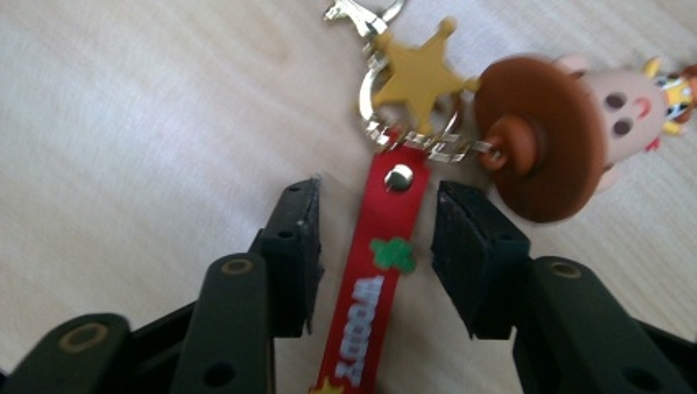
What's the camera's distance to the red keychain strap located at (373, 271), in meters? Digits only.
0.110

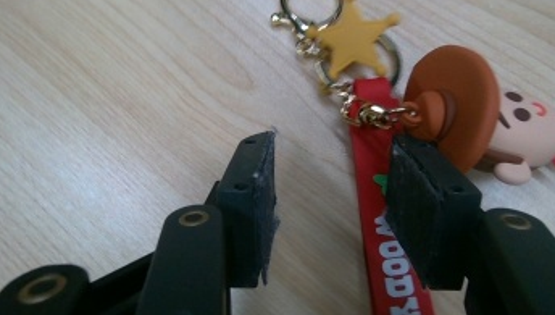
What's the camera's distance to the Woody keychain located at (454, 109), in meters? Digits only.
0.080

